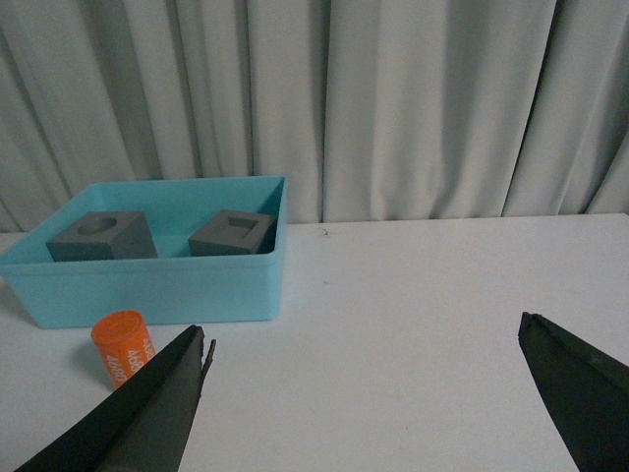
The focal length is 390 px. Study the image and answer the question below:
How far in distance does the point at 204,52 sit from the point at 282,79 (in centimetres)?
11.0

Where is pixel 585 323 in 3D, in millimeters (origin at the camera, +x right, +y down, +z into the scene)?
(328, 100, 471)

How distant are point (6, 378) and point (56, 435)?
0.115 m

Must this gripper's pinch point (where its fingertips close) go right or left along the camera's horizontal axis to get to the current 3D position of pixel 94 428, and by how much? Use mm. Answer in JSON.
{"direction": "left", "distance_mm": 45}

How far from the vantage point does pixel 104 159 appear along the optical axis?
62.6 centimetres

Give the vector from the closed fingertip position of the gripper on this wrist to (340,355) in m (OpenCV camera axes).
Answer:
(0.021, 0.106, 0.336)

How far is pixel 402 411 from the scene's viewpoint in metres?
0.374

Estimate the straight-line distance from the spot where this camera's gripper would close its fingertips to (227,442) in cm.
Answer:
31.1

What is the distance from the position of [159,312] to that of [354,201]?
14.27 inches

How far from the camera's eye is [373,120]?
58.2 centimetres

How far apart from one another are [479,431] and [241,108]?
50.4 centimetres

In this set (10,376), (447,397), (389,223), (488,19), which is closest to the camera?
(447,397)

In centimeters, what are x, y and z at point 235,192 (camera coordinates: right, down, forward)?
(-12.9, -7.8, 63.3)

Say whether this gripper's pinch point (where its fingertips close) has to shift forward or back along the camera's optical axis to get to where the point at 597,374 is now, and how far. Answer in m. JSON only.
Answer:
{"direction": "back", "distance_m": 0.025}

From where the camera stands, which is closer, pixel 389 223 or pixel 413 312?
pixel 413 312

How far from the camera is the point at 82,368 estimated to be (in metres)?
0.428

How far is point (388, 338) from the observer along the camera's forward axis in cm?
45.7

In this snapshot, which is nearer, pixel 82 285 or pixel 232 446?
pixel 232 446

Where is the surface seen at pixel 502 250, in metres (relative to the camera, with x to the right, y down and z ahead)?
(0.295, 0.015, 0.613)

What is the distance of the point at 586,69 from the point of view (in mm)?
542

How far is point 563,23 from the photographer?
1.691 ft

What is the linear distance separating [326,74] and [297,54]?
51 mm

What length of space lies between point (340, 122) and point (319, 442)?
43.3 centimetres

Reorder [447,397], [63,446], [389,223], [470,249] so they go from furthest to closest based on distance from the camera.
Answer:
[389,223], [470,249], [447,397], [63,446]

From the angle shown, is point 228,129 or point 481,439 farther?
point 228,129

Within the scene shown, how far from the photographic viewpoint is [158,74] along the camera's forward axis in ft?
1.785

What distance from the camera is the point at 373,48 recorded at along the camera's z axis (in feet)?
1.715
